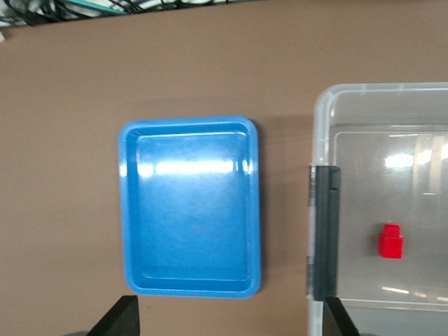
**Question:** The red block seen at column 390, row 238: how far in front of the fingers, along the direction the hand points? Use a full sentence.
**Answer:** Projected onto the approach axis, the distance from the fingertips to the red block seen at column 390, row 238 comes to 359 mm.

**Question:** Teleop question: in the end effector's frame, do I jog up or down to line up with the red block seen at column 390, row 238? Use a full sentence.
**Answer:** To aim directly at the red block seen at column 390, row 238, the end effector must shift, in its own frame, down.

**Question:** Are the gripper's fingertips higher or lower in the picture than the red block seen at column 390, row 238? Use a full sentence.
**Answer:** In the picture, the gripper's fingertips appear lower than the red block seen at column 390, row 238.

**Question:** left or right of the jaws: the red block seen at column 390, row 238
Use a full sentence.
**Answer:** Measured against the claw, the red block seen at column 390, row 238 lies right.

